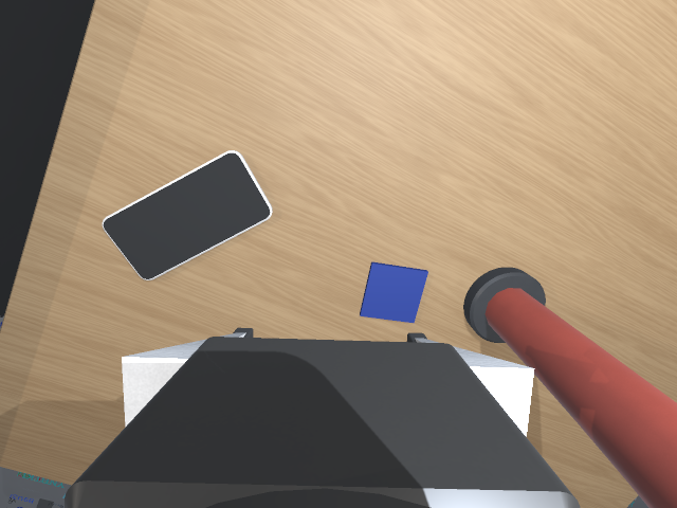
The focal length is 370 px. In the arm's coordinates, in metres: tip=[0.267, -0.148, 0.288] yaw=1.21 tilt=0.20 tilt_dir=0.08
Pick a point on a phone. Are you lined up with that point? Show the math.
Phone: pixel (188, 216)
Where the gripper would land: (315, 218)
Gap right in the image ≈ -0.126 m
Gap up in the image ≈ 0.003 m
Image right, in the arm's axes = (cos(yaw), sin(yaw)) = (cos(1.21), sin(1.21)) = (0.353, 0.936)
Image up, in the arm's axes = (-sin(yaw), cos(yaw)) = (-0.936, 0.353)
Move = gap right × image right + gap up × image up = -0.126 × (0.353, 0.936) + 0.003 × (-0.936, 0.353) = (-0.047, -0.117) m
New position = tip + move = (0.267, -0.148) + (-0.047, -0.117) = (0.220, -0.265) m
Distance to move = √((-0.047)² + (-0.117)²) = 0.126 m
Lined up (within 0.02 m)? 0.126 ≥ 0.02, so no
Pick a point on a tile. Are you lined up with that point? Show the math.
Tile: pixel (392, 292)
Where the gripper would land: (315, 218)
Gap right in the image ≈ 0.088 m
Gap up in the image ≈ -0.082 m
Image right, in the arm's axes = (cos(yaw), sin(yaw)) = (cos(1.21), sin(1.21)) = (0.353, 0.936)
Image up, in the arm's axes = (-sin(yaw), cos(yaw)) = (-0.936, 0.353)
Move = gap right × image right + gap up × image up = 0.088 × (0.353, 0.936) + (-0.082) × (-0.936, 0.353) = (0.108, 0.053) m
New position = tip + move = (0.267, -0.148) + (0.108, 0.053) = (0.375, -0.095) m
Distance to move = √(0.108² + 0.053²) = 0.120 m
Lined up (within 0.02 m)? 0.120 ≥ 0.02, so no
